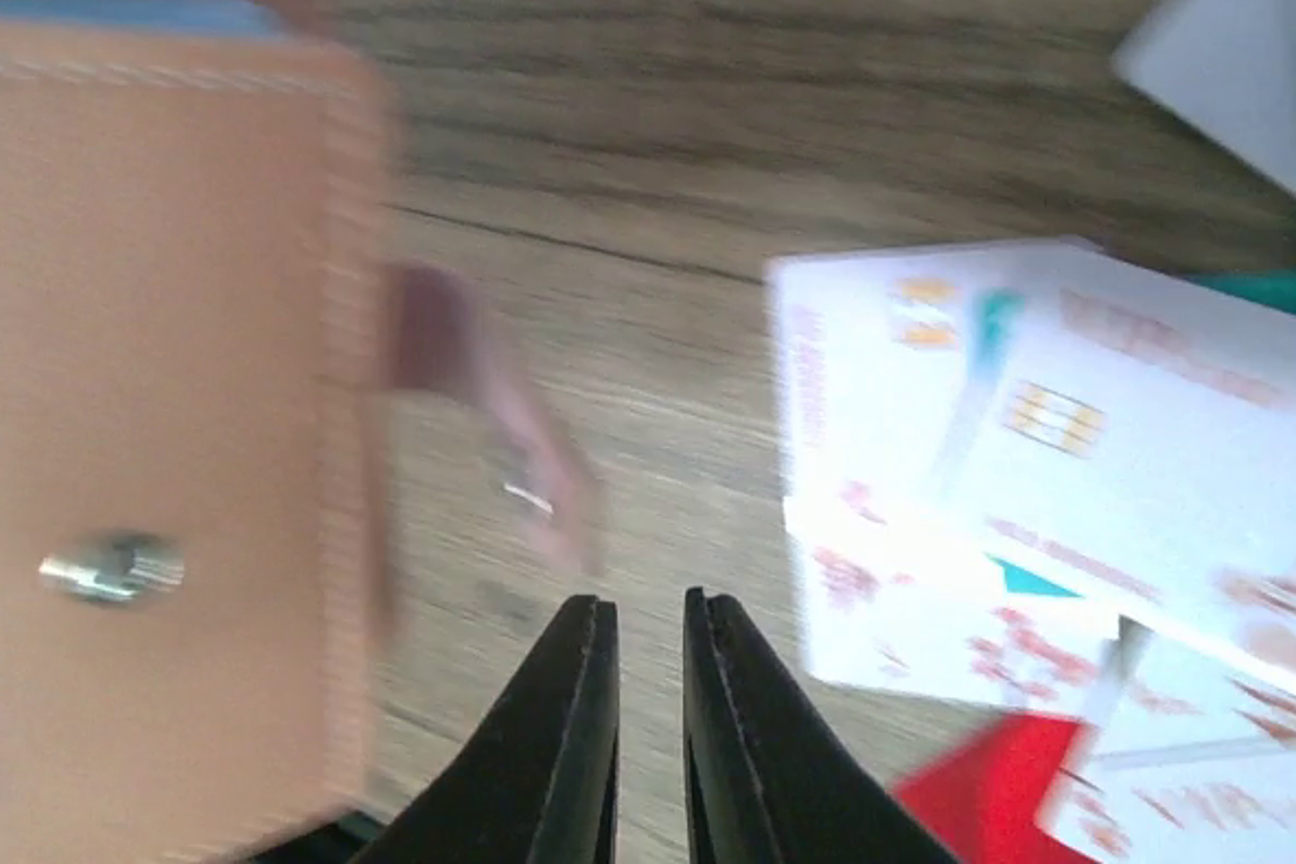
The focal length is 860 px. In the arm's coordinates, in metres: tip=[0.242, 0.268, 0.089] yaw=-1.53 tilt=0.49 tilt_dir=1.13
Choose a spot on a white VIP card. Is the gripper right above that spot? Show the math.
White VIP card: at (1152, 464)
Spot straight below the gripper: (819, 446)
Offset right in the image: about 0.053 m
Offset up in the image: about 0.006 m, after correcting for the viewing angle (in raw pixels, the point is below the landing spot)
Image right, in the arm's axes = (cos(yaw), sin(yaw)) = (cos(-1.53), sin(-1.53)) = (0.041, -0.999)
Image up, in the arm's axes = (-sin(yaw), cos(yaw)) = (0.999, 0.041)
Move = offset right * image right + offset up * image up = 0.053 * (0.041, -0.999) + 0.006 * (0.999, 0.041) = (0.008, -0.053) m
Goal = tip + move = (0.242, 0.268) + (0.008, -0.053) = (0.250, 0.215) m
Distance to move = sqrt(0.008^2 + (-0.053)^2) = 0.054 m
Lined up (within 0.02 m)? 0.054 >= 0.02, so no
